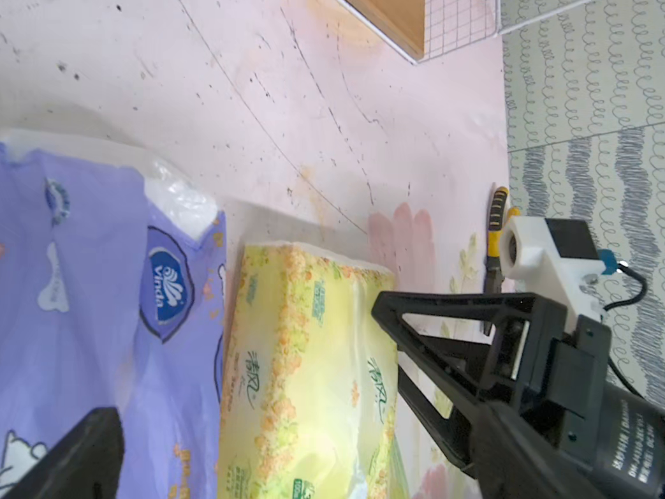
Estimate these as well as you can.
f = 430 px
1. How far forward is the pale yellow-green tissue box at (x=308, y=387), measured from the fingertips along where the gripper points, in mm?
77
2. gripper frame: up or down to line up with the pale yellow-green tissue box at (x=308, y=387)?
down
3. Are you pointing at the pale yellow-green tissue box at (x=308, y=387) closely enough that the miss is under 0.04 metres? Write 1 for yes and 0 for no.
0
